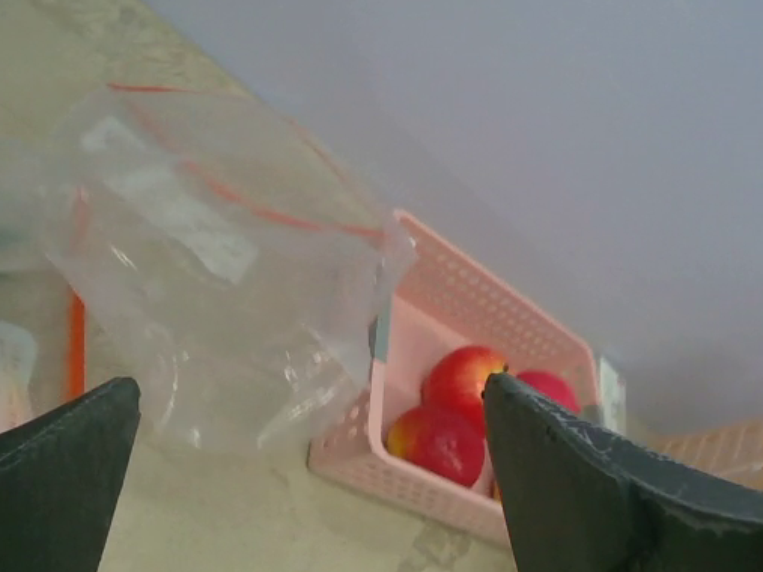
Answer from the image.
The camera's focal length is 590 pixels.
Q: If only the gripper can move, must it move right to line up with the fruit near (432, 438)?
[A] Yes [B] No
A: A
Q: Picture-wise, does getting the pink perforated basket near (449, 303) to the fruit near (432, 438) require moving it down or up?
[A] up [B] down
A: B
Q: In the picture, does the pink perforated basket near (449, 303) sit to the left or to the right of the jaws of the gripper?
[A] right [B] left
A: A
